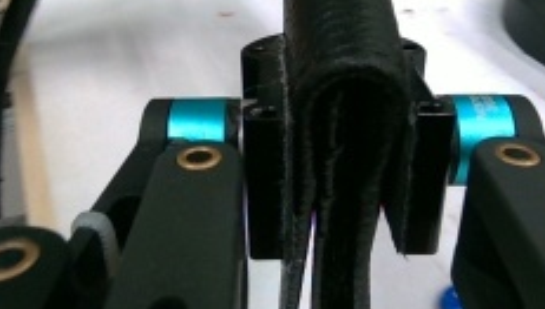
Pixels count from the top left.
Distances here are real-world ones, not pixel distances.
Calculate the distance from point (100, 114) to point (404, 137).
26.6 cm
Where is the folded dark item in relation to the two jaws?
The folded dark item is between the two jaws.
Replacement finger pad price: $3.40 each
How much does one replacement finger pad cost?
One replacement finger pad costs $3.40.
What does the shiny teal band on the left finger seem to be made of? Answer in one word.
Metal
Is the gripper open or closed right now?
Closed on a dark item
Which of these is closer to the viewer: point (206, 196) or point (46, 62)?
point (206, 196)
